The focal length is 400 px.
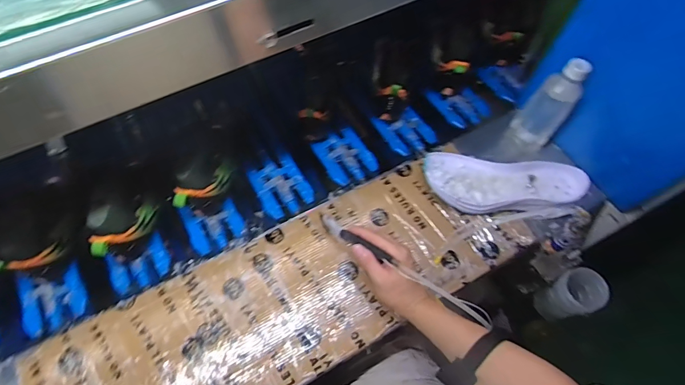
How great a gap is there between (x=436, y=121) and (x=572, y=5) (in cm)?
31.1

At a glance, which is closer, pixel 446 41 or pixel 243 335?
pixel 243 335

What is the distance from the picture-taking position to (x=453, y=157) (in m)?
0.729

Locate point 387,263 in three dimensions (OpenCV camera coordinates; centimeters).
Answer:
(6.4, 10.2, 57.4)

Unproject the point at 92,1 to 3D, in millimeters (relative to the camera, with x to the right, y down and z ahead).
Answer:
(-223, -170, 351)

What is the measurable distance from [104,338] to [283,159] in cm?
43.2

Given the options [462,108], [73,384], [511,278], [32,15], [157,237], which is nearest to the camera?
[32,15]

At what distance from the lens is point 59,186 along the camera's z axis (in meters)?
0.684

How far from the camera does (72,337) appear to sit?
56.2 cm

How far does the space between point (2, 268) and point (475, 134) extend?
2.846 feet

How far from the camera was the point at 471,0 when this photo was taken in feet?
3.064

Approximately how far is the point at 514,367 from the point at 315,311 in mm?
279

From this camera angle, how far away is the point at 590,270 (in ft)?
2.424

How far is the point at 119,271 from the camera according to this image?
661 mm

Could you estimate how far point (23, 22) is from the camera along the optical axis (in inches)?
13.06

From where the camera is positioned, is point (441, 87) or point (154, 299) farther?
point (441, 87)

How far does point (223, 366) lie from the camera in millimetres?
560

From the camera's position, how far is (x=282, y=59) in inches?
37.97

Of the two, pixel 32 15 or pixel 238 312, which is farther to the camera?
pixel 238 312

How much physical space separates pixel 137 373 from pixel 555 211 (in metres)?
0.620

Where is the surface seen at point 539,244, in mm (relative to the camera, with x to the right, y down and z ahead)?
(336, 90, 701)

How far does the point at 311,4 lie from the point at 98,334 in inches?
30.89

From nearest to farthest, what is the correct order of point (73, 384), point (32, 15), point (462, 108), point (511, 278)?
1. point (32, 15)
2. point (73, 384)
3. point (511, 278)
4. point (462, 108)
